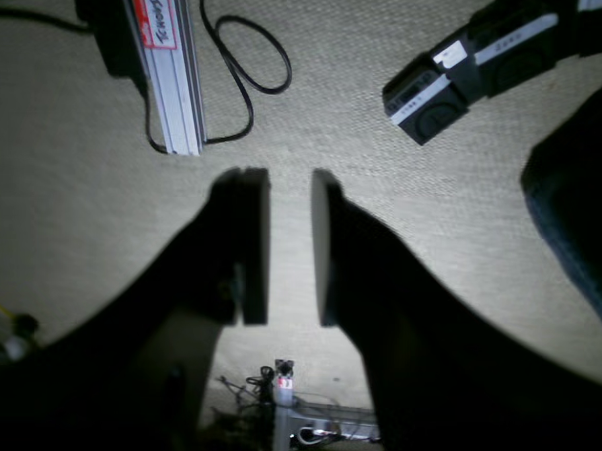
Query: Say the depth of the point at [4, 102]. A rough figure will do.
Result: The depth is 69 cm.
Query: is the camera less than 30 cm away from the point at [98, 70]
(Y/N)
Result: N
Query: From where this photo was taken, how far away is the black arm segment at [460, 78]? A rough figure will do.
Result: I'd say 55 cm.
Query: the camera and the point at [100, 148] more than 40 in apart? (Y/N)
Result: N
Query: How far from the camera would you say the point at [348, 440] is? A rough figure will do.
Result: It's 163 cm away.
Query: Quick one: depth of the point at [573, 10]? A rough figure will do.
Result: About 47 cm.
